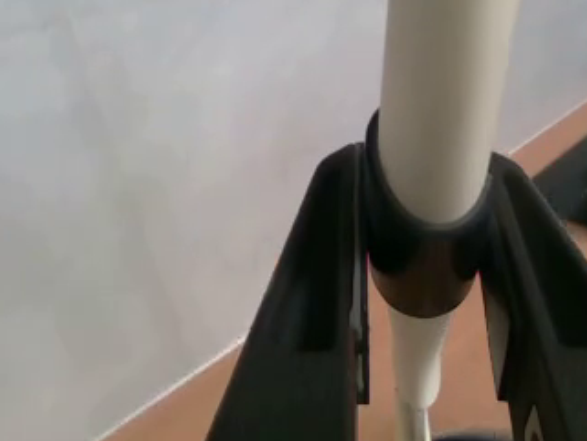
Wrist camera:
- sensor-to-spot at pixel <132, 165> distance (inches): 22.2
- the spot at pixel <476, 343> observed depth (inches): 25.1
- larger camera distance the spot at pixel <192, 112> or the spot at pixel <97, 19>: spot at pixel <192, 112>
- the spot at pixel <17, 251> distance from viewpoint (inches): 20.7
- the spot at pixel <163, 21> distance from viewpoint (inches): 21.1
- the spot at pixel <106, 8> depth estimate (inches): 19.7
